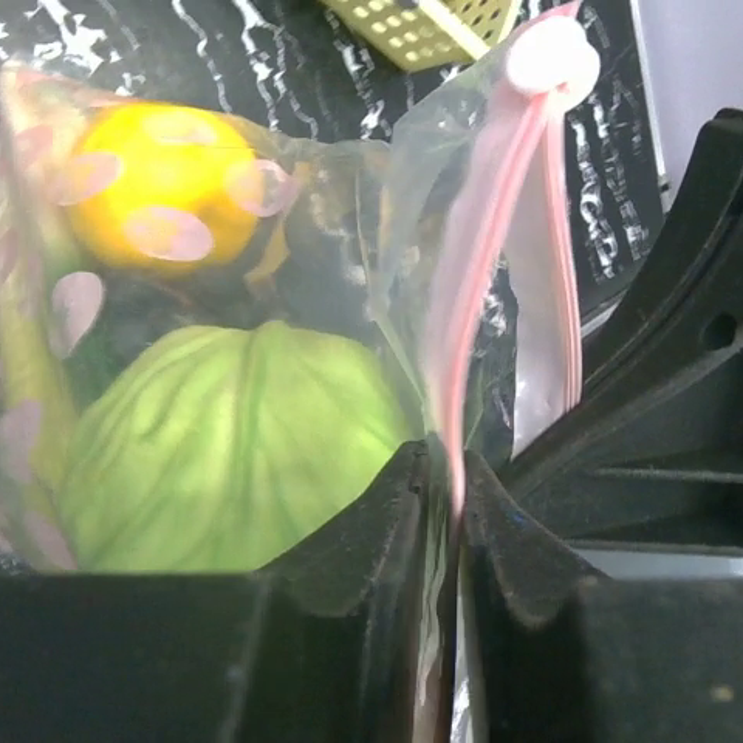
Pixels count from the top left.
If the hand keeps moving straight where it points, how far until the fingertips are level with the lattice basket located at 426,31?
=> The lattice basket located at 426,31: 0.329 meters.
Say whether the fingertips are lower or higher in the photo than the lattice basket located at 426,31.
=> The fingertips are lower in the photo.
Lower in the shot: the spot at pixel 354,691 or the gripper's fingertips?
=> The spot at pixel 354,691 is lower in the shot.
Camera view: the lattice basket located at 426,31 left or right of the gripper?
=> Left, judging by the image.
